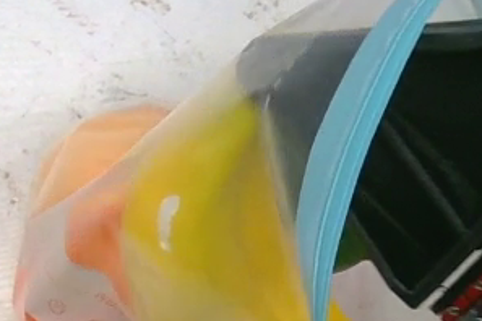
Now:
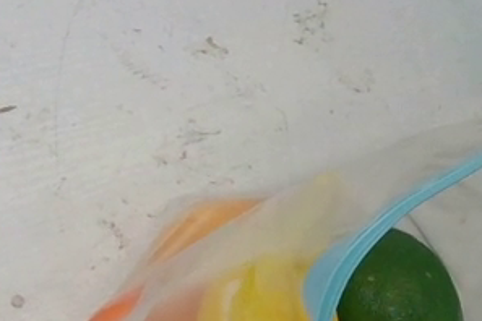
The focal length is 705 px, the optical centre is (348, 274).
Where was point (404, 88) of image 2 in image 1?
hidden
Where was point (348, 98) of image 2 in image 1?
hidden
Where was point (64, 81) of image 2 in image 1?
out of view
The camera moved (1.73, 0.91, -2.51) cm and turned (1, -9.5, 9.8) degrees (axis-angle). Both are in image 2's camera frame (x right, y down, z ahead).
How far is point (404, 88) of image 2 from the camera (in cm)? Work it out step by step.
Match in image 1: hidden, so can't triangulate
Estimated depth: about 45.6 cm
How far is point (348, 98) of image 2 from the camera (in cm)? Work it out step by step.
Match in image 1: hidden, so can't triangulate
Estimated depth: about 44.3 cm
